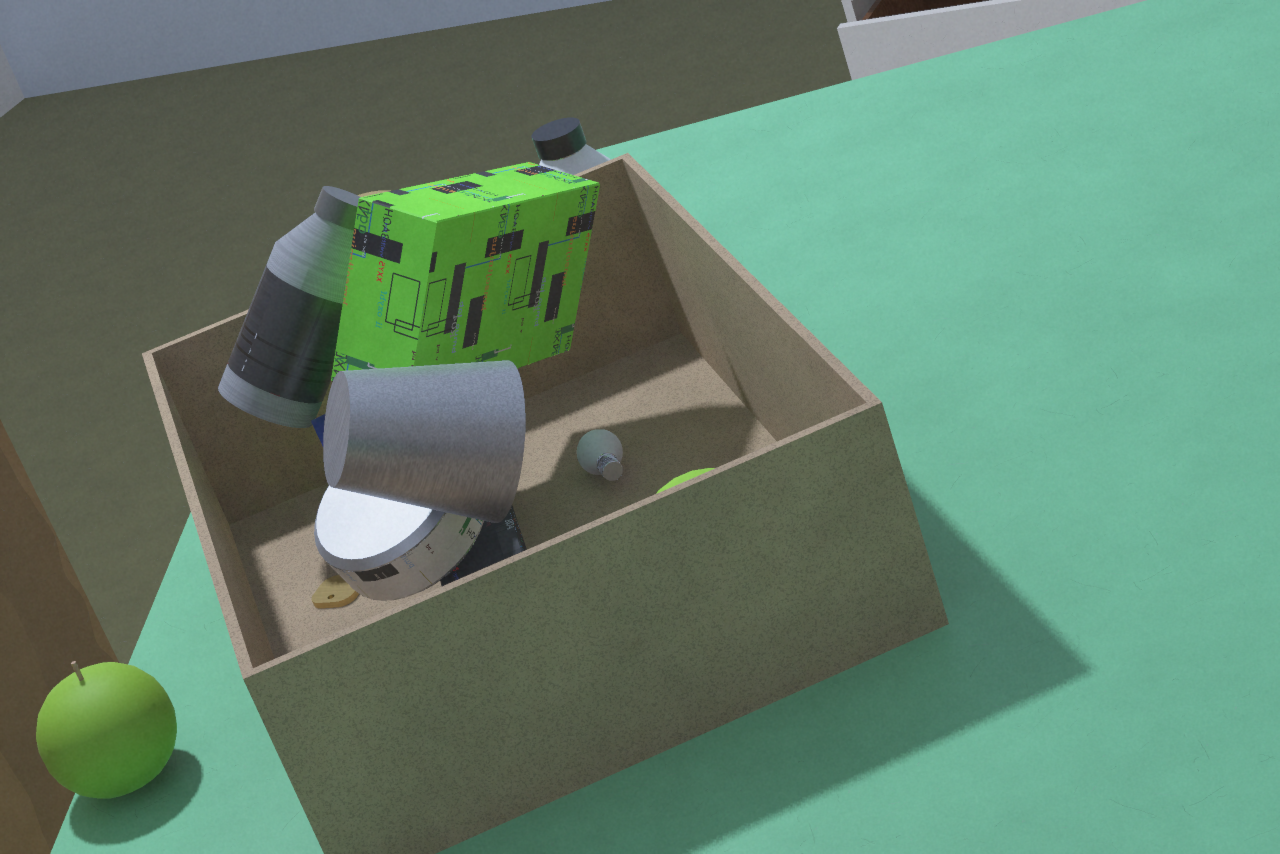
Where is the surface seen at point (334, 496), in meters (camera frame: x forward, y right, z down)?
(1.265, -0.154, 0.035)

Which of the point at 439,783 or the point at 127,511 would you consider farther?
the point at 127,511

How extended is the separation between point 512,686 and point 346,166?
3276 mm

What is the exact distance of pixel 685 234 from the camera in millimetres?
1355

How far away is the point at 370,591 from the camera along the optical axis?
124.3 centimetres

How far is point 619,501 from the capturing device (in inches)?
52.92

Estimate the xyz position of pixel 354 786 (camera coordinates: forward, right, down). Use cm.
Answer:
(109.6, -12.4, 15.7)

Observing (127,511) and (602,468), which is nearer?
(602,468)

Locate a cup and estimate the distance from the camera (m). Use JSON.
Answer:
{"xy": [429, 436], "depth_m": 1.162}

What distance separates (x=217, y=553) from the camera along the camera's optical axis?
1.185 m

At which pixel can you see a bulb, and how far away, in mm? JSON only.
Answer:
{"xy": [601, 454], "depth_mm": 1357}

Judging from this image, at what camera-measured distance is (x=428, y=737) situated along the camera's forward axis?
3.602ft

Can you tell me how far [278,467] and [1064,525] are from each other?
489mm

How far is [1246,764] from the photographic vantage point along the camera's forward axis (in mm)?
1003

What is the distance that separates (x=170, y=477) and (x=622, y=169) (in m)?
2.078

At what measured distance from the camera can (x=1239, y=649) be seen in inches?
42.12

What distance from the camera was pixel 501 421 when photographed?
1169mm

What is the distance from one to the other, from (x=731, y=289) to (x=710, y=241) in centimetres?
3.0

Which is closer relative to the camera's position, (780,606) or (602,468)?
(780,606)
